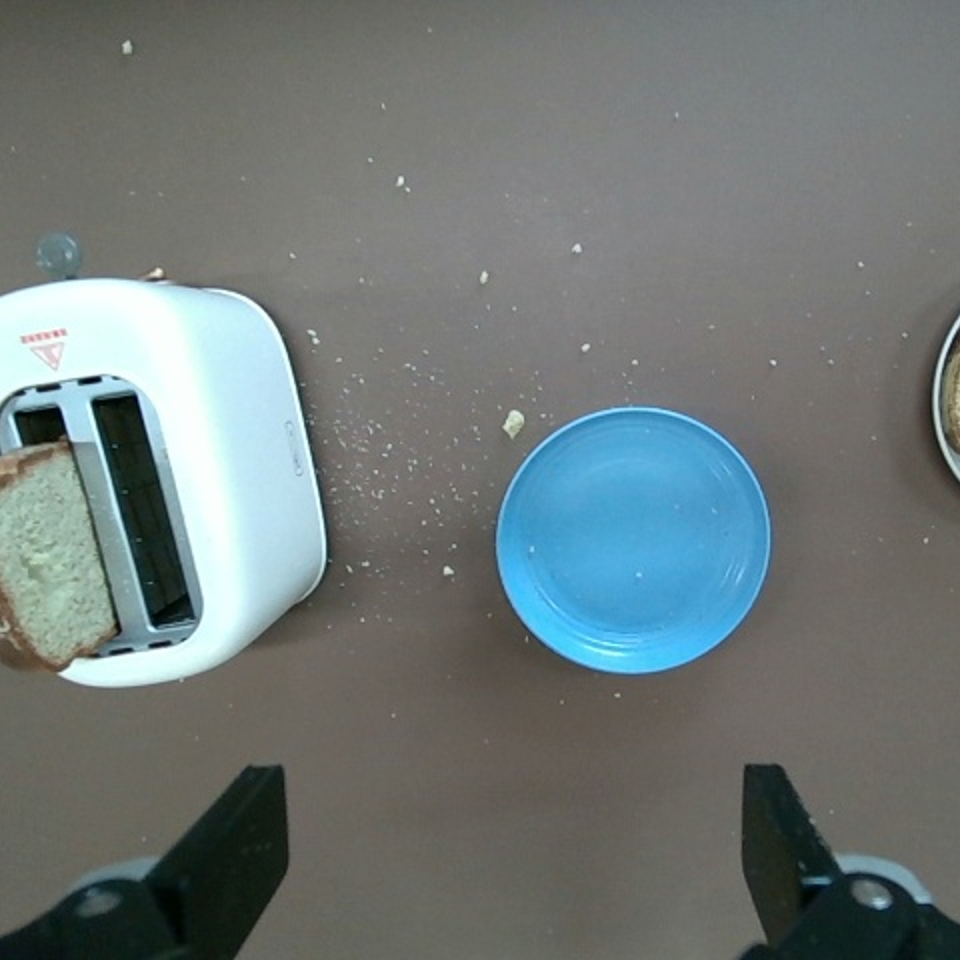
Give your best guess for how wide the blue plate near (x=633, y=525) is.
(A) 19.7 cm
(B) 9.8 cm
(A) 19.7 cm
As seen in the photo, which lies farther from the camera: the bread near (x=29, y=575) or the blue plate near (x=633, y=525)?
(A) the blue plate
(B) the bread
(A) the blue plate
